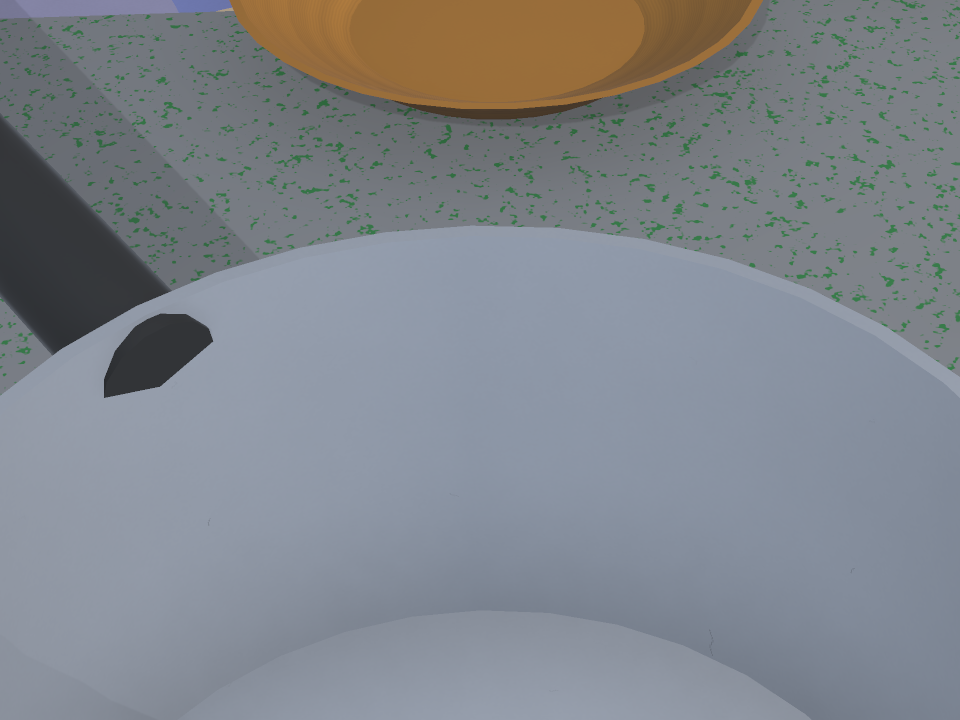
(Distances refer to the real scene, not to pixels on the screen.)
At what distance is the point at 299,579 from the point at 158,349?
69mm

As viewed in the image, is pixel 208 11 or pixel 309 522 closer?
pixel 309 522

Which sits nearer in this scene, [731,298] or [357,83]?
[731,298]

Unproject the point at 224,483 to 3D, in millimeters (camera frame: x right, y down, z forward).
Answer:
(-45, 22, 317)

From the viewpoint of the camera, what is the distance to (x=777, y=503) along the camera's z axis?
0.315 metres

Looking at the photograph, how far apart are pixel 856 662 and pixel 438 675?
0.265 feet

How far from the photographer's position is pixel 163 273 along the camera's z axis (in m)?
0.453

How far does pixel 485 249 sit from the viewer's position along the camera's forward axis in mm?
303

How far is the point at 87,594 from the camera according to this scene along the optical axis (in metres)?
0.302

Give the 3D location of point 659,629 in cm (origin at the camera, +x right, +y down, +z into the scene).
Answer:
(3.5, 5.3, 35.0)

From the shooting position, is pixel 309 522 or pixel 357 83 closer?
pixel 309 522

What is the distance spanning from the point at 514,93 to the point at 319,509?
20.9 centimetres

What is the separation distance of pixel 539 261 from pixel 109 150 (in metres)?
0.227

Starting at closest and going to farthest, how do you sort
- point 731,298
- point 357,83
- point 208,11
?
point 731,298 → point 357,83 → point 208,11

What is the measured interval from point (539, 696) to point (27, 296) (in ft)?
0.404

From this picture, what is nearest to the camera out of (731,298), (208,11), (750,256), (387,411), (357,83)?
(731,298)

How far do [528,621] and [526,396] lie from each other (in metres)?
0.056

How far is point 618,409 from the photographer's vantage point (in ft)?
1.052

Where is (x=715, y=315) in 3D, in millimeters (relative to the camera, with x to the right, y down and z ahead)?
(40, -7, 300)

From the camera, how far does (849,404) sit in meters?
0.291

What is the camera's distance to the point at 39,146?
0.499 m

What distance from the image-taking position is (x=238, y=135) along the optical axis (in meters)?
0.501

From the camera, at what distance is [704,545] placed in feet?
1.088
